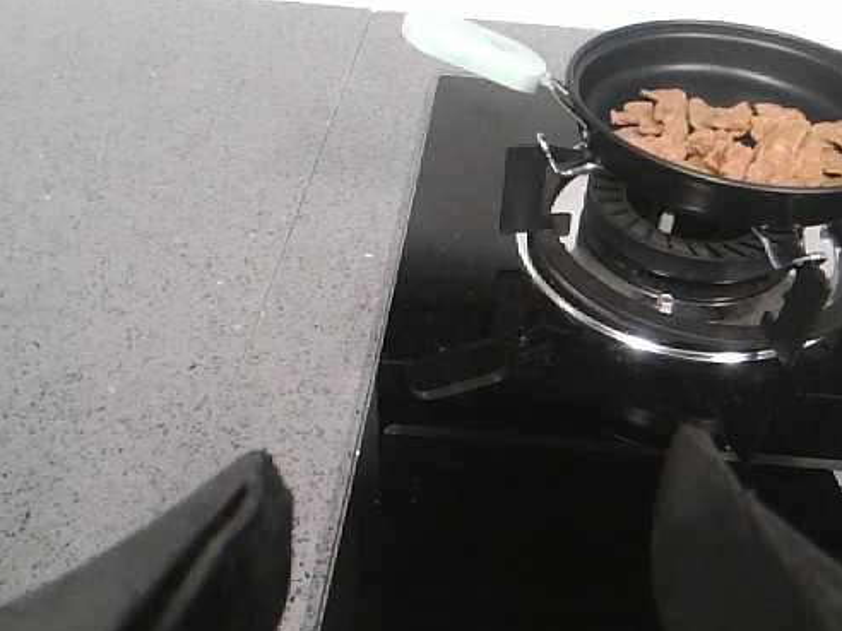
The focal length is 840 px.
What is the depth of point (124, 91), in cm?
53.9
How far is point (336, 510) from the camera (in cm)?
32.2
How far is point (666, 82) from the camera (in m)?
0.45
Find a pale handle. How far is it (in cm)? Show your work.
Pixel: (474, 48)
Endpoints: (404, 19), (543, 77)
Apparent span = sqrt((543 - 404)^2 + (77 - 19)^2) = 151 px
Real span ≈ 6.4 cm
Depth = focal length * real span / apparent span = 840 * 6.4 / 151 = 35.6 cm
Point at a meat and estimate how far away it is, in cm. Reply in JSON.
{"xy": [767, 142], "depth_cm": 39.2}
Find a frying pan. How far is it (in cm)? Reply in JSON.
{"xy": [724, 65], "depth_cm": 45.8}
